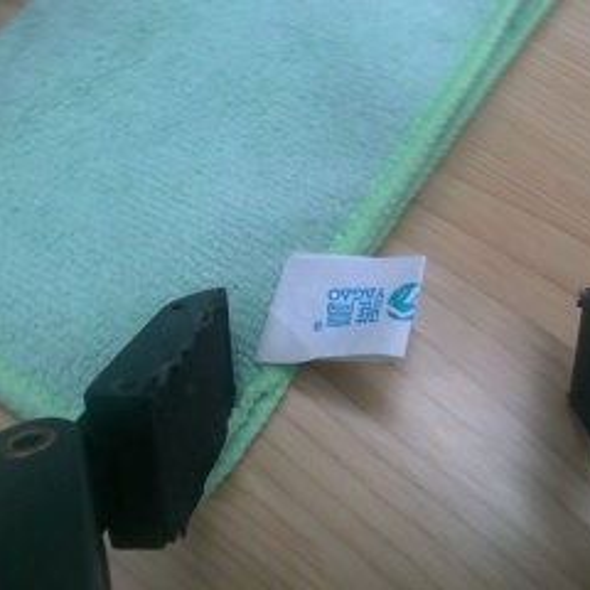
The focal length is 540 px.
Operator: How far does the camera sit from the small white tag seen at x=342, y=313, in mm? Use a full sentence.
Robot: The camera sees the small white tag seen at x=342, y=313 at a depth of 92 millimeters.
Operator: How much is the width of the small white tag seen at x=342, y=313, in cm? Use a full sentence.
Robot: The estimated width of the small white tag seen at x=342, y=313 is 2.5 centimeters.
